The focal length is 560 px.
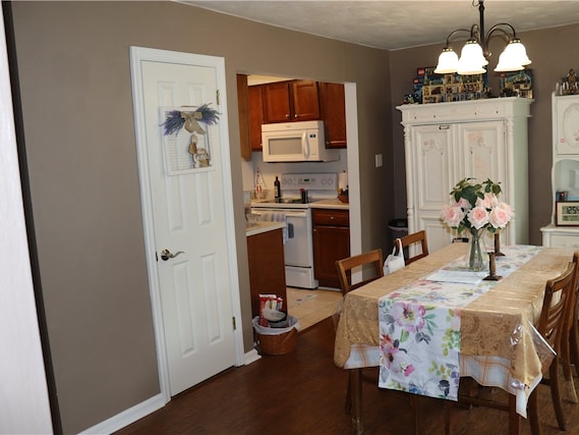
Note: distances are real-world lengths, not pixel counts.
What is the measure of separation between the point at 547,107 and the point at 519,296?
9.84 feet

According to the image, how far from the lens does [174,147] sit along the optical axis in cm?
349

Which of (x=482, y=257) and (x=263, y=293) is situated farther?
(x=263, y=293)

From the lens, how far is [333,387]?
359 centimetres

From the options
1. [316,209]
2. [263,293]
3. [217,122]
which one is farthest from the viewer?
[316,209]

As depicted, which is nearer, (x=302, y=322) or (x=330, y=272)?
(x=302, y=322)

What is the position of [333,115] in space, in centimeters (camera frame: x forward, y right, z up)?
(590, 46, 107)

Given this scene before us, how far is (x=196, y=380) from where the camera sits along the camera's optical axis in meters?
3.72

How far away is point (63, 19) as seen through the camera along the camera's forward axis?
287 centimetres

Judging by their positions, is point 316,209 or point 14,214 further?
point 316,209

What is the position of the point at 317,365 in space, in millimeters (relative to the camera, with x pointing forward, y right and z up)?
(3988, 202, -1046)

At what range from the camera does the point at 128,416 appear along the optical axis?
328 cm

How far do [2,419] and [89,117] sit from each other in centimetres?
272

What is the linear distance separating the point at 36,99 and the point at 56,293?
3.19ft

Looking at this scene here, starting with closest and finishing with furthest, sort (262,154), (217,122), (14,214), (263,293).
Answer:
(14,214) → (217,122) → (263,293) → (262,154)

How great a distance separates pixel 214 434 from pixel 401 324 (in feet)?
4.17

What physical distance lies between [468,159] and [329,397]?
100 inches

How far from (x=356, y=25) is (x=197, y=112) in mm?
1624

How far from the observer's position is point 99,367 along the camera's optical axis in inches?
123

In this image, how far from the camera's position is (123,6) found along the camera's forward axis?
317cm

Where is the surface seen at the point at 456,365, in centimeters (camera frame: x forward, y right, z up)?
(248, 74, -65)

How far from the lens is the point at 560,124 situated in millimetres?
4638

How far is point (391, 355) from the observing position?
2.64 meters
